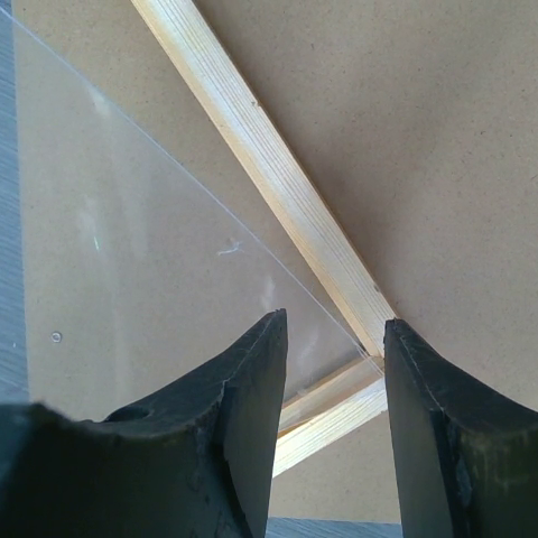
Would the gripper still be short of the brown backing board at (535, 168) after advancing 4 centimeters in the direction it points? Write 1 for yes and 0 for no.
1

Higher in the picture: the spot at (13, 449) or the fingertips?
the fingertips

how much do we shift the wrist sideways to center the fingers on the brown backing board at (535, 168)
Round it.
right by 9 centimeters

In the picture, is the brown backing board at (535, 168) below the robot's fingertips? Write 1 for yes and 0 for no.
0

